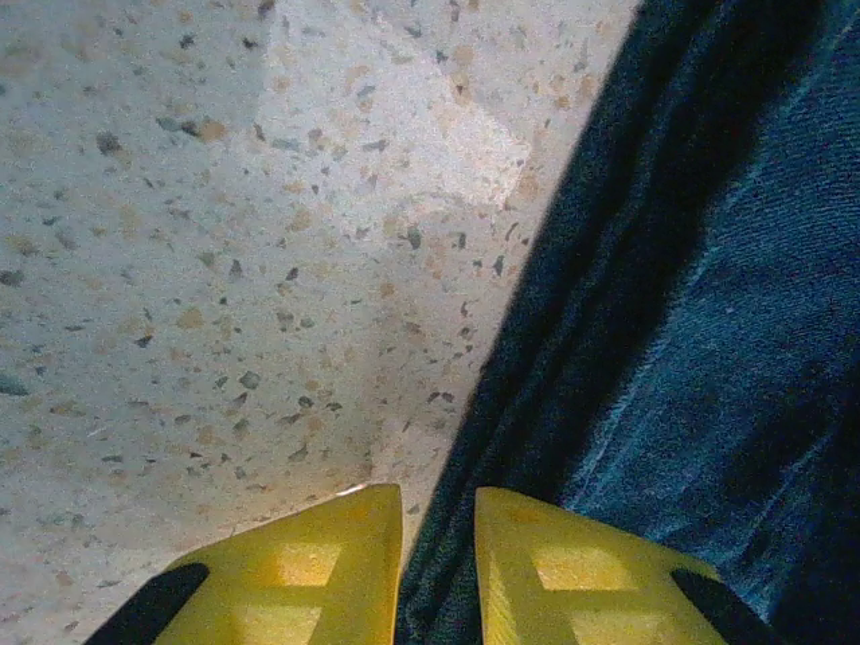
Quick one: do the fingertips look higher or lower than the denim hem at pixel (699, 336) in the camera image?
Lower
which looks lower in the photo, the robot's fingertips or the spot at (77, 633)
The spot at (77, 633)
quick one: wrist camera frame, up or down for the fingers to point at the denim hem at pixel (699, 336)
Up
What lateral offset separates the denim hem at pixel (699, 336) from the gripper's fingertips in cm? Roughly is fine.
5 cm to the right
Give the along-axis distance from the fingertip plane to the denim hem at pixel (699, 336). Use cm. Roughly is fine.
3 cm
